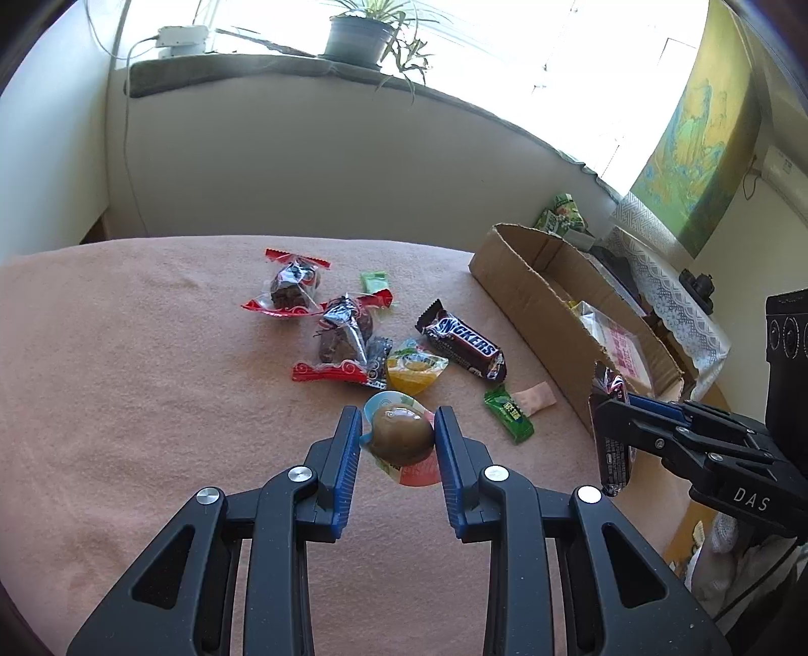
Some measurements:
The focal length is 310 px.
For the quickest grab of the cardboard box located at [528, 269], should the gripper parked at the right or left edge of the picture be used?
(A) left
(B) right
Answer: B
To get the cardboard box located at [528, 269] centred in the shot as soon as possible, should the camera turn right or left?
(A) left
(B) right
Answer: B
